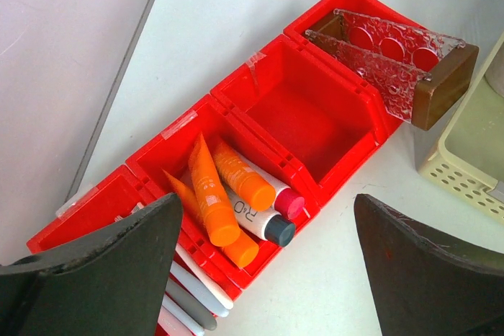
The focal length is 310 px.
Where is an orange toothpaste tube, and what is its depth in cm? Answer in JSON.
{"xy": [248, 184], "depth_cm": 30.5}
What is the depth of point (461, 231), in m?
0.36
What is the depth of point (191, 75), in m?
0.47
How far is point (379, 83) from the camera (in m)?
0.34
